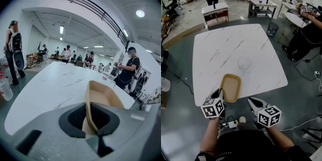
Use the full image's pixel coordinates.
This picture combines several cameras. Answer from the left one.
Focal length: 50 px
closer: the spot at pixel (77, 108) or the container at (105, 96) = The spot at pixel (77, 108)
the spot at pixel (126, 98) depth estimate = 0.25 m
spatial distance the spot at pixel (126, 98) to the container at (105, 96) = 0.29 m
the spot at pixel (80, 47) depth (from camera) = 4.83 m
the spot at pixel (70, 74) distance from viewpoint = 0.36 m
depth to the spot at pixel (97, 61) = 5.11 m
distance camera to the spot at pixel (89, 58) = 2.34 m
